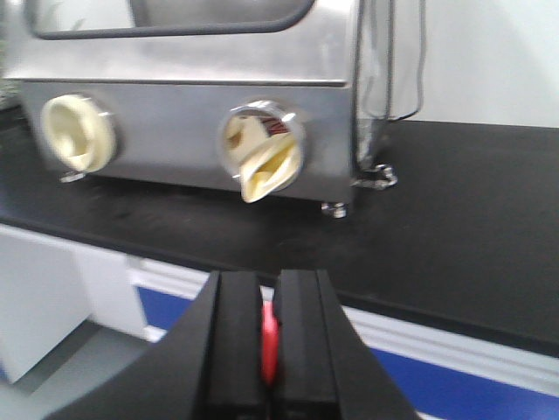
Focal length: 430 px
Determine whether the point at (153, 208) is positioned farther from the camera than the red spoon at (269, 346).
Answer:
yes
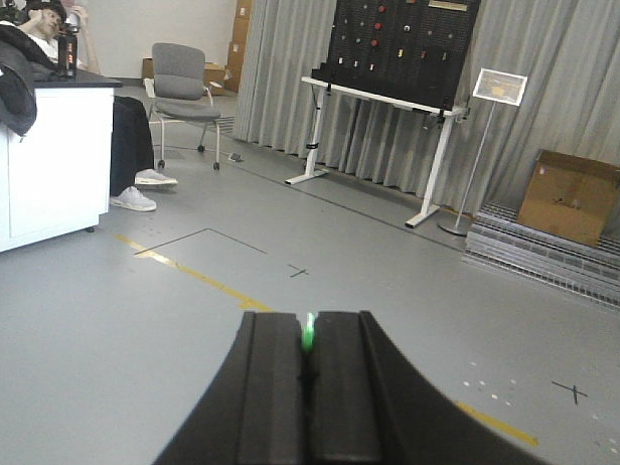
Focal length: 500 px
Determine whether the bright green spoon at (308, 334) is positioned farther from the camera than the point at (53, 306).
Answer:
no
